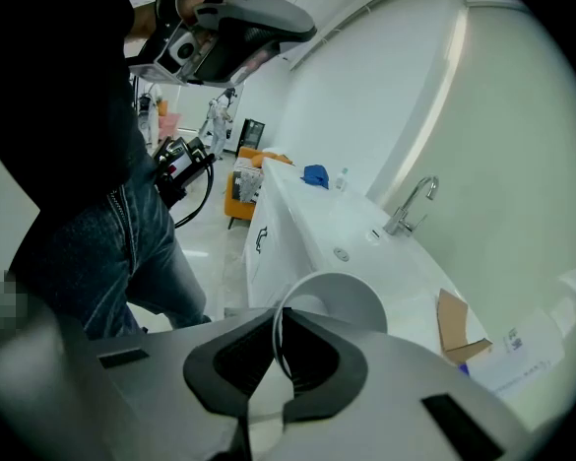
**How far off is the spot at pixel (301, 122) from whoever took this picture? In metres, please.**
1.706 metres, roughly.

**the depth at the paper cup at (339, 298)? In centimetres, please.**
Depth: 12.2 centimetres.

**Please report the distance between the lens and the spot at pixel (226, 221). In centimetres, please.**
Depth: 145.8 centimetres.

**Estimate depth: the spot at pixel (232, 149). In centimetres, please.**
Somewhere near 357.3 centimetres.

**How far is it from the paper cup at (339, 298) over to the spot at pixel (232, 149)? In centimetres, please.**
It comes to 441.1 centimetres.

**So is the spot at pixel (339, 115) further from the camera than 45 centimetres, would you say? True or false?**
true

